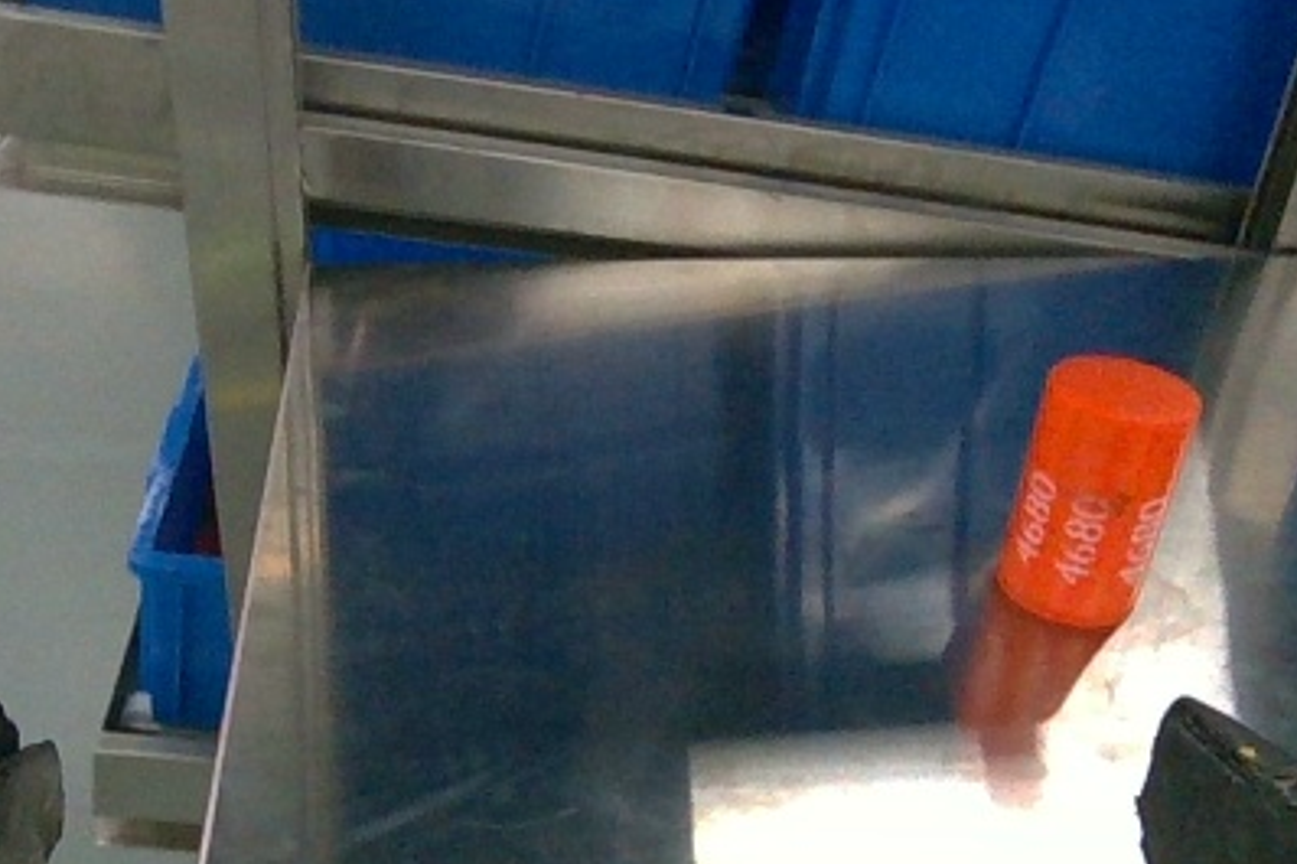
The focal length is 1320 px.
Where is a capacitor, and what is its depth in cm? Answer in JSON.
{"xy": [1099, 490], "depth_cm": 42.6}
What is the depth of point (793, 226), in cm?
75.4
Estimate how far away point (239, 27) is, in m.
0.662
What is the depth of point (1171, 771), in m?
0.099
